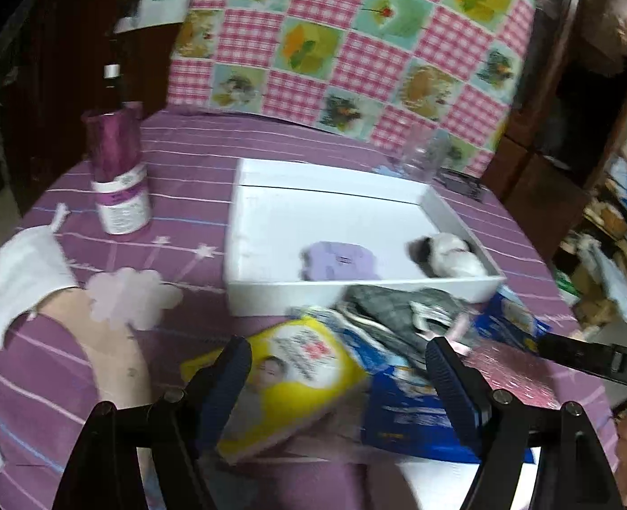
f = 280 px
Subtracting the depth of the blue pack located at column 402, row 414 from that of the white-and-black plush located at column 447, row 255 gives thirteen centimetres.
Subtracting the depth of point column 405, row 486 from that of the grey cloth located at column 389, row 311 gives eight centimetres.
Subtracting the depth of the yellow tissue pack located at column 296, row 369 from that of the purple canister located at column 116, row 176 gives four centimetres.
